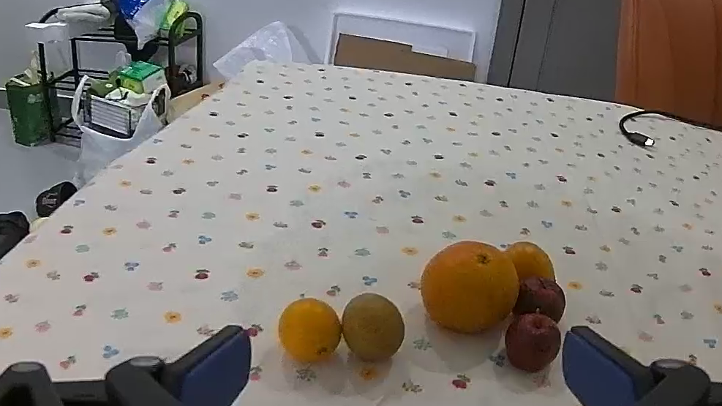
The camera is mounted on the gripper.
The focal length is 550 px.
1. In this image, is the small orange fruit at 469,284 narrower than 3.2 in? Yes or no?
yes
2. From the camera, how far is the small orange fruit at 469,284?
I'd estimate 8.7 in.
